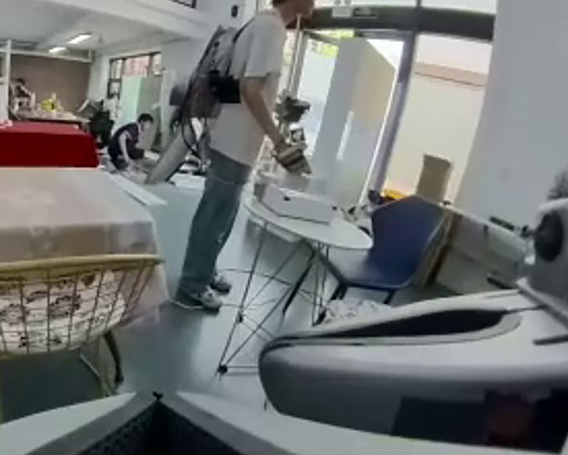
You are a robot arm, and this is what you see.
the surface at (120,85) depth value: 17.2 ft
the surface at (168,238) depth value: 7.4 ft
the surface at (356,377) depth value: 0.3 ft
